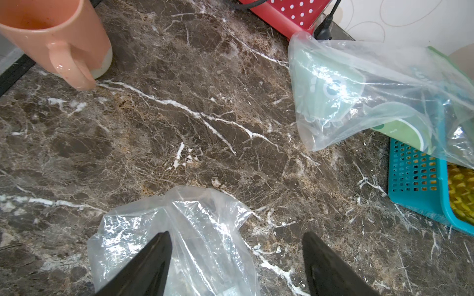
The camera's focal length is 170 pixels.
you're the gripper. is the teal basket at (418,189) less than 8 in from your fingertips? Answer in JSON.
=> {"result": false}
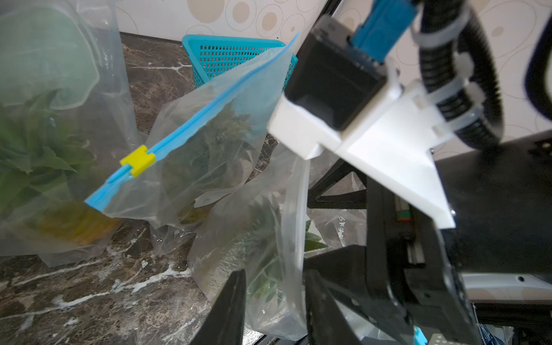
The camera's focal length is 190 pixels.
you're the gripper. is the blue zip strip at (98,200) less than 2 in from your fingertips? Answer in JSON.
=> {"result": false}
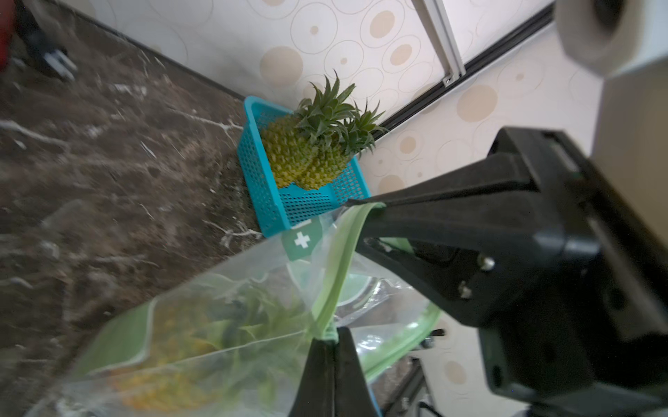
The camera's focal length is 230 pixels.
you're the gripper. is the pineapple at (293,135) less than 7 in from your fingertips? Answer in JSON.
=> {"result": false}
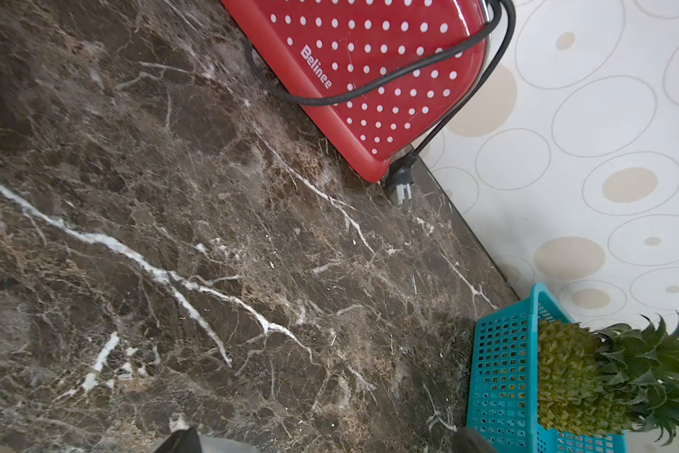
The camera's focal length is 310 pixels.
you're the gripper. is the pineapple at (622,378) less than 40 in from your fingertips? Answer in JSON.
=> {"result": true}
